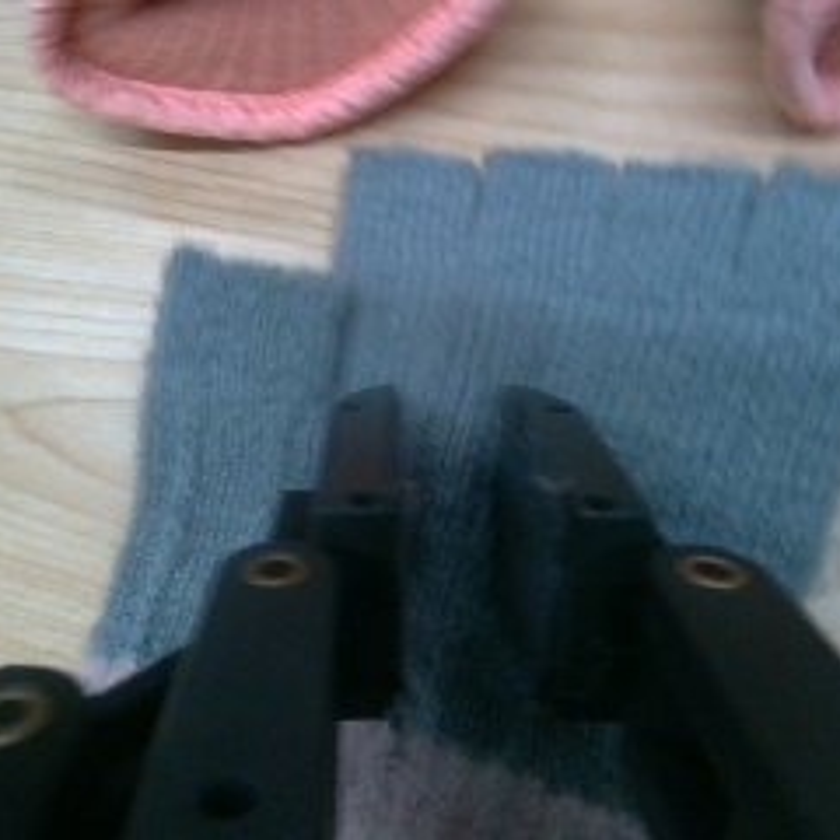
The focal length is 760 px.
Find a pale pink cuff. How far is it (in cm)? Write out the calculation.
Location: (211, 68)
Edges: (43, 70), (435, 70)
Span in the image = 435 - 43 = 392 px
True span ≈ 7.3 cm
Distance from the camera = focal length * true span / span in the image = 760 * 7.3 / 392 = 14.2 cm
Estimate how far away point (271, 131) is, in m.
0.149
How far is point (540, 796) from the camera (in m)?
0.080
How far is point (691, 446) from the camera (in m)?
0.097
